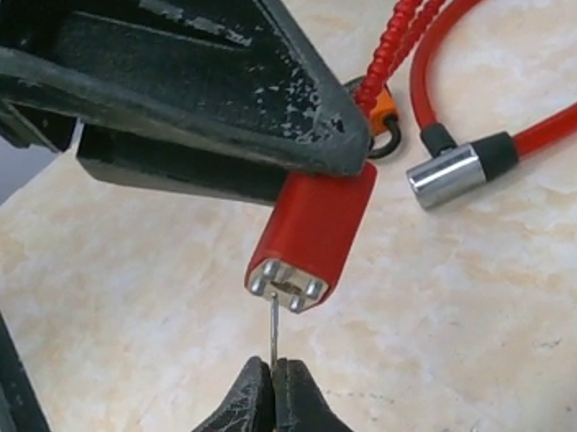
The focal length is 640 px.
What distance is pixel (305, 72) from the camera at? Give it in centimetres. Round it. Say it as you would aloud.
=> fourteen centimetres
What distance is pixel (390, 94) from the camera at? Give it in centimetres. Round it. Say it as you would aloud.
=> forty-six centimetres
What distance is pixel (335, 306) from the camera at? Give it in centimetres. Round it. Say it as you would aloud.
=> thirty-six centimetres
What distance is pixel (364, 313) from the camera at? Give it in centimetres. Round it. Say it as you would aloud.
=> thirty-five centimetres
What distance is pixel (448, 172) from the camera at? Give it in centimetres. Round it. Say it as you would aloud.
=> thirty-six centimetres
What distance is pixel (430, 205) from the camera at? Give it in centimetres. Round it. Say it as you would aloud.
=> thirty-seven centimetres
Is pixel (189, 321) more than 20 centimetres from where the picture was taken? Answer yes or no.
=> yes
